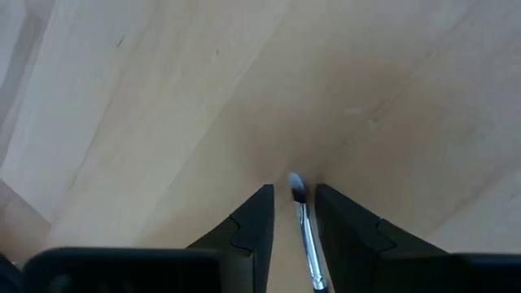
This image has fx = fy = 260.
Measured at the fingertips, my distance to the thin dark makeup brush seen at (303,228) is 1.5 centimetres.
